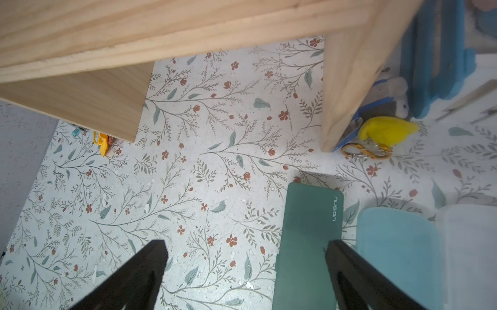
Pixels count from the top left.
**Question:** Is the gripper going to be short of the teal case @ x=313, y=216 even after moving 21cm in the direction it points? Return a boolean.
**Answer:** false

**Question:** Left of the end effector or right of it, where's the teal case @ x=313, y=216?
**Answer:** right

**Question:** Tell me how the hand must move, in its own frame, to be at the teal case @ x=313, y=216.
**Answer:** right by 8.1cm, down by 7.4cm and forward by 9.6cm

